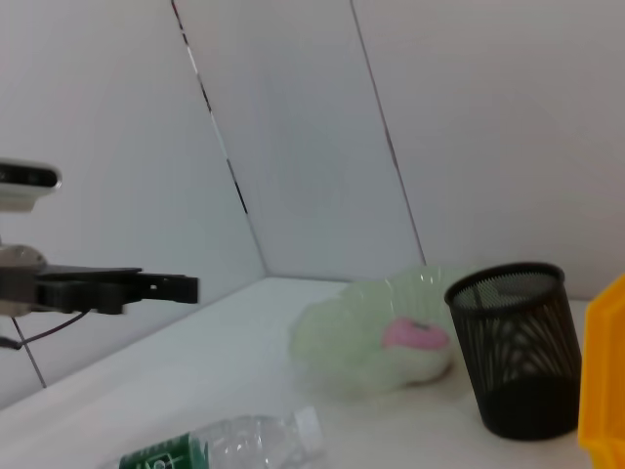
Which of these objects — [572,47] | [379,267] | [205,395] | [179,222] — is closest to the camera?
[572,47]

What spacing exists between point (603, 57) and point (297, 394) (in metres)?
0.41

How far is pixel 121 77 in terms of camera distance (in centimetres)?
91.5

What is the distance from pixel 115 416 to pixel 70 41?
1.777 ft

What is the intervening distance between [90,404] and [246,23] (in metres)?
0.55

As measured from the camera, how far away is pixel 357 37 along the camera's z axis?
27.30 inches

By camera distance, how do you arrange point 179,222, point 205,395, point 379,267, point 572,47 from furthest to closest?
point 179,222, point 379,267, point 205,395, point 572,47

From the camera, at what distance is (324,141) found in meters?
0.81

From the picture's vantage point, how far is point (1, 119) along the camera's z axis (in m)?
0.82

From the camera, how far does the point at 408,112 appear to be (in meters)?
0.68

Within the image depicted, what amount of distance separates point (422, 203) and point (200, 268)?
44.1 centimetres

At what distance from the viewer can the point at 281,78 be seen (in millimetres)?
827

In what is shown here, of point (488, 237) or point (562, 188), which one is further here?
point (488, 237)

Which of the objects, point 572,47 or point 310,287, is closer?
point 572,47

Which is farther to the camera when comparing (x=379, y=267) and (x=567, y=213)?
(x=379, y=267)

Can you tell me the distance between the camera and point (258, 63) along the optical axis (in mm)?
853

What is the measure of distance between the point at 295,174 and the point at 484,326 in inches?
21.12

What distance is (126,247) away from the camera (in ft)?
3.05

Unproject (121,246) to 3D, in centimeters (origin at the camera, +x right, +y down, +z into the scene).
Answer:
(-30.7, 1.7, 92.4)

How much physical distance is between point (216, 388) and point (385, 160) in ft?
1.11

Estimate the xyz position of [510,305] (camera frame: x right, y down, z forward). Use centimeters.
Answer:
(12.5, 4.5, 38.8)

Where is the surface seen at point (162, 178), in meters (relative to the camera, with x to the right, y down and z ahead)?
(-0.253, -0.093, 0.958)

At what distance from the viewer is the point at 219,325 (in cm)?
88.4
